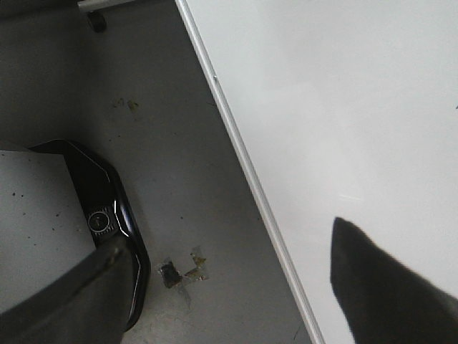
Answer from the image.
the whiteboard at (336, 92) along-axis offset from the jaw tips = 9 inches
lateral move to align with the whiteboard at (336, 92) = 4 inches right
EE vertical move in image to aim at the whiteboard at (336, 92) = Up
